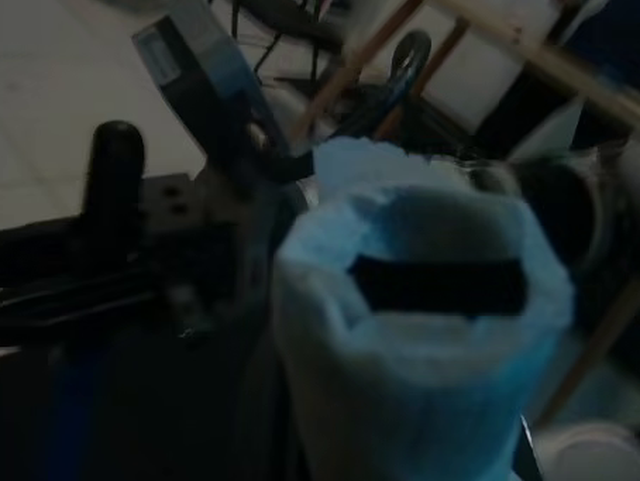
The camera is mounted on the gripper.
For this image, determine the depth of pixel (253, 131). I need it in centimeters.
28.1

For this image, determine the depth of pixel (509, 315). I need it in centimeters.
12.1

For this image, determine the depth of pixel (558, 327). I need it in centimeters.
12.4

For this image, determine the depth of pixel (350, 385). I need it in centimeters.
12.3

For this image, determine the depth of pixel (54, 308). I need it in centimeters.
25.4

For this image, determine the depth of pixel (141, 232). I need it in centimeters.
26.7

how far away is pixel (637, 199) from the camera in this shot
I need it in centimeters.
30.8

